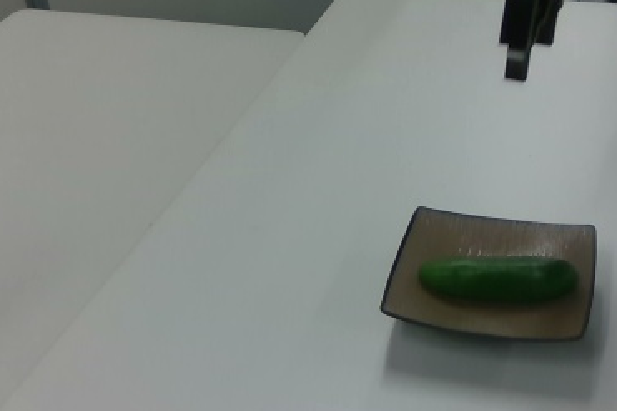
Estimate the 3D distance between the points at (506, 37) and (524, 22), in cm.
2.3
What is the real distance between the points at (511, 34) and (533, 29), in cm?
2.2
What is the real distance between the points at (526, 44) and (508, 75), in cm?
5.2
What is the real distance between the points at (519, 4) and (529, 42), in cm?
4.5
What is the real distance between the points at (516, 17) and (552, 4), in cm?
12.0
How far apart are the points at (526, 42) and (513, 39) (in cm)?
1.3
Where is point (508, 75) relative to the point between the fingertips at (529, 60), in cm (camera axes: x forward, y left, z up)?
-3.9, 3.1, -2.3
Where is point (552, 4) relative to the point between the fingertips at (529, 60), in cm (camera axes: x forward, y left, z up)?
0.3, -2.5, 5.9
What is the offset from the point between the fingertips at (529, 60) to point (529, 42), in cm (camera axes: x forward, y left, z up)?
-7.1, 1.7, 0.4
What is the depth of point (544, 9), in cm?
97.3
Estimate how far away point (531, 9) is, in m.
0.942
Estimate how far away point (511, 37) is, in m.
0.965
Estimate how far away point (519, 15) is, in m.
0.949
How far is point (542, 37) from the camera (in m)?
1.072
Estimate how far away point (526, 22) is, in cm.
94.9
